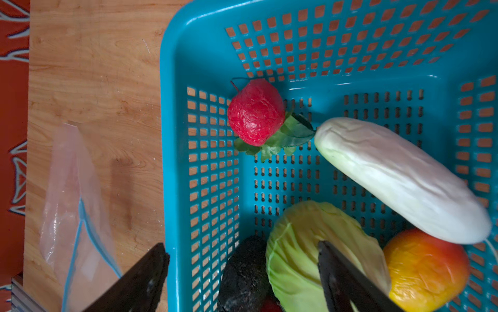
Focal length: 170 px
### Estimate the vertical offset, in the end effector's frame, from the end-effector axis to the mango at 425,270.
2.1 inches down

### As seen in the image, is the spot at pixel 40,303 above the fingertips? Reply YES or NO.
NO

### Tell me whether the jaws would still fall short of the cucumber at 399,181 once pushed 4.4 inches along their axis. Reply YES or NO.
NO

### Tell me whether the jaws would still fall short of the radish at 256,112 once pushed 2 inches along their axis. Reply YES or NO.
YES

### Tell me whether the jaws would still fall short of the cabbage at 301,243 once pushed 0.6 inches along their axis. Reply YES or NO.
YES

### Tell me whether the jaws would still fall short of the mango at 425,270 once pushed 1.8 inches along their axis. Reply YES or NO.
NO

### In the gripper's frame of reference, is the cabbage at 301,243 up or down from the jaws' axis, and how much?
1.5 inches down

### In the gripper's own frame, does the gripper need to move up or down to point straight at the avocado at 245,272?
down

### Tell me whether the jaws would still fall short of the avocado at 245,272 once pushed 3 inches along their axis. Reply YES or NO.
NO

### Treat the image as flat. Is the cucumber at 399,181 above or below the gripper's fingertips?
above

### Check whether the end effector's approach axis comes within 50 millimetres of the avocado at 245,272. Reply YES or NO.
NO

